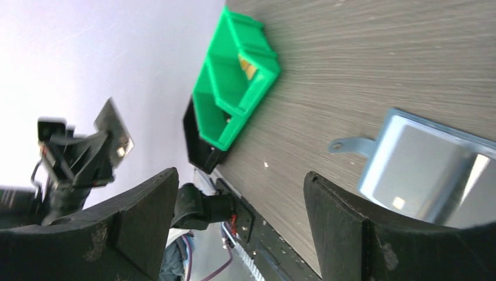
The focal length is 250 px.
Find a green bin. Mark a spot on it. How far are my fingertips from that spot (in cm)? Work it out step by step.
Where the fingertips would meet: at (239, 174), depth: about 14.9 cm
Green bin: at (240, 71), depth: about 55.3 cm
Forward = object depth - fingertip depth = 55.3 - 14.9 = 40.4 cm
Right of the fingertips: about -0.7 cm
Down from the fingertips: about -17.5 cm
Straight-line distance = sqrt(forward^2 + right^2 + down^2) = sqrt(40.4^2 + (-0.7)^2 + (-17.5)^2) = 44.0 cm
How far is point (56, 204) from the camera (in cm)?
37.1
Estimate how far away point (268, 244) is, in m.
0.475
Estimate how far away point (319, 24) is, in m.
0.363
